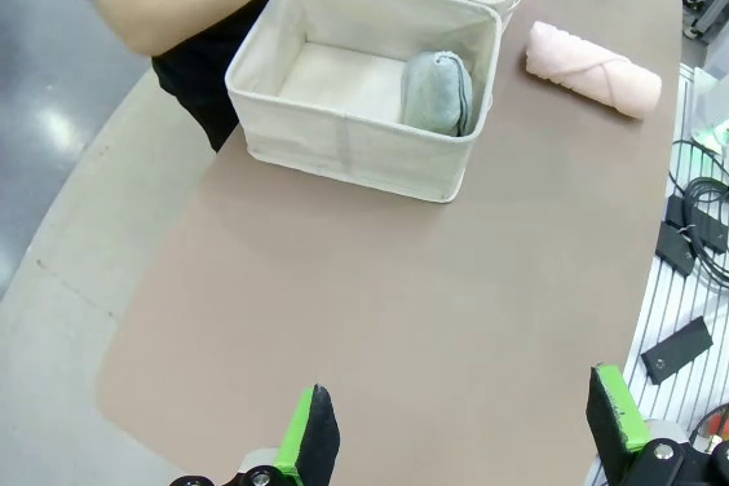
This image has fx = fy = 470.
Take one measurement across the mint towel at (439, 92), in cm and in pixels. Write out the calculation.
Real size ≈ 7.4 cm
Edge pixels: (403, 91), (470, 94)
Size in pixels = √((470 − 403)² + (94 − 91)²) = 67 px
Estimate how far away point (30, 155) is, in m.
1.462
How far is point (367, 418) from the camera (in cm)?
49.9
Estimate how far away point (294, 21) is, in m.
0.573
